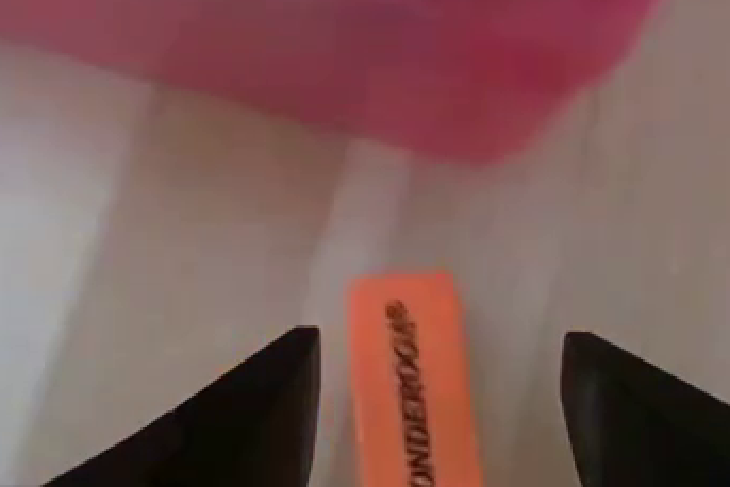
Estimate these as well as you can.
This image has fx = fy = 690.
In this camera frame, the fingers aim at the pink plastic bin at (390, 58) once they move up.
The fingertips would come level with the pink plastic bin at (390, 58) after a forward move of 0.3 in.
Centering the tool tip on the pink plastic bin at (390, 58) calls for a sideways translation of 0.3 in to the left.
